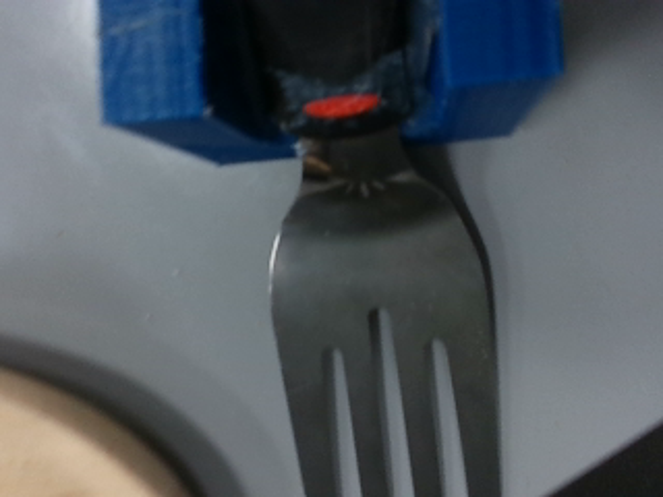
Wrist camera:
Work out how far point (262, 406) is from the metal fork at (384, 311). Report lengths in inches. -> Around 1.4 in.
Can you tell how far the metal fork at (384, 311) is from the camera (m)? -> It's about 0.121 m away.
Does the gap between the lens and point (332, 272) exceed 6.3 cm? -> yes
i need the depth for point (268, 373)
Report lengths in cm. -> It's about 13.3 cm away.
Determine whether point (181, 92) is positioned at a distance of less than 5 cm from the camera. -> no
